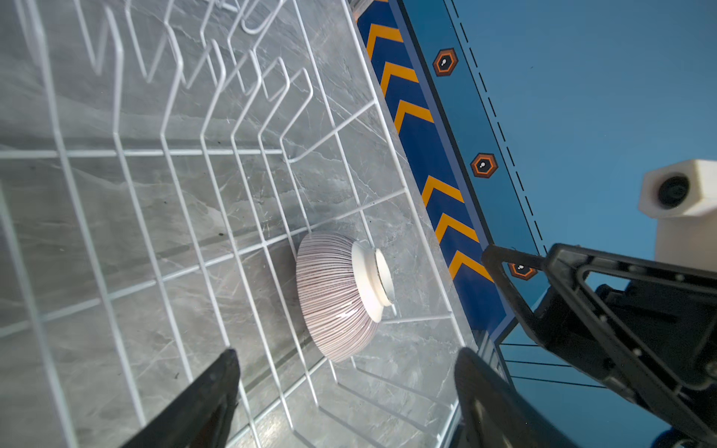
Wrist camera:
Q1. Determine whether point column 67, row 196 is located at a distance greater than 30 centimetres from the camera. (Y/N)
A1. N

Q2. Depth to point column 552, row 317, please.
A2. 19.6 centimetres

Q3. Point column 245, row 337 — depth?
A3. 20.9 centimetres

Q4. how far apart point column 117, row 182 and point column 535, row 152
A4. 54.8 centimetres

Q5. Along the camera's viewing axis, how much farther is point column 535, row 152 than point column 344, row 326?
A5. 23.4 centimetres

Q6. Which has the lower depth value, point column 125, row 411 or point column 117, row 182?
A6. point column 125, row 411

